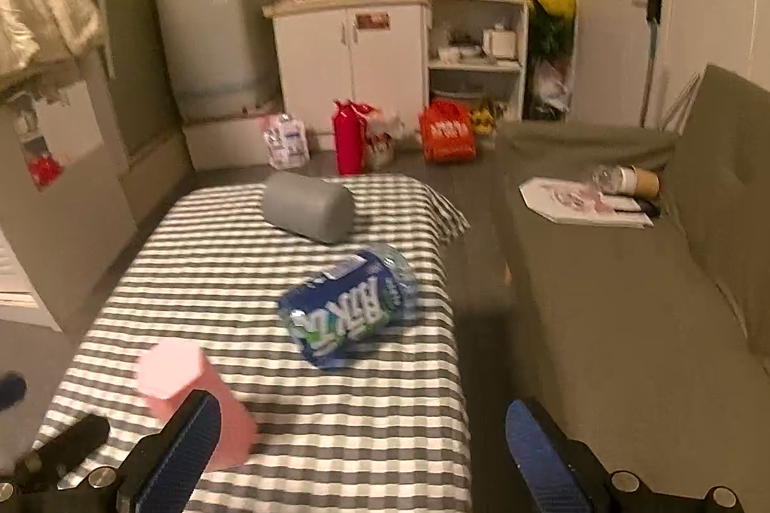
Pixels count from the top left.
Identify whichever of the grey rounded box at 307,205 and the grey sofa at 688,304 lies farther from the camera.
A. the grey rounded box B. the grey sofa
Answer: B
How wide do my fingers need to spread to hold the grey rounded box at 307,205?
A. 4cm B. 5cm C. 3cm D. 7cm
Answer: D
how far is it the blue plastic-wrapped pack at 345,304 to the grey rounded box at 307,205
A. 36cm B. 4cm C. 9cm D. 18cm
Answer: D
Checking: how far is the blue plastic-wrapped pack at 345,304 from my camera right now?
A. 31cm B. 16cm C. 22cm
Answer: A
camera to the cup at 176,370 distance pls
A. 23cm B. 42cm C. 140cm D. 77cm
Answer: A
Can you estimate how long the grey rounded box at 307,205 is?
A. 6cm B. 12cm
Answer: B
